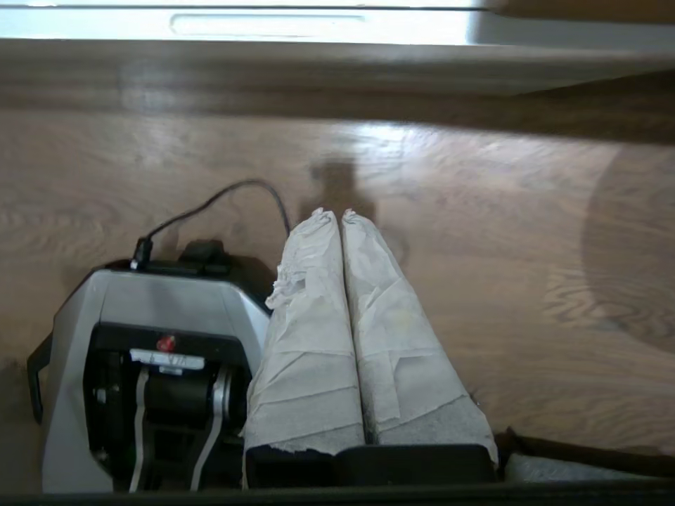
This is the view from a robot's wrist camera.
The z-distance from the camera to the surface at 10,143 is 92 cm.
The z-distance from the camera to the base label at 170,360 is 74 cm.
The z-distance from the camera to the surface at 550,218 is 88 cm.
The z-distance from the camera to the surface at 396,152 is 87 cm.
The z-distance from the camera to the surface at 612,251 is 88 cm.
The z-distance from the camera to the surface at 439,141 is 85 cm.
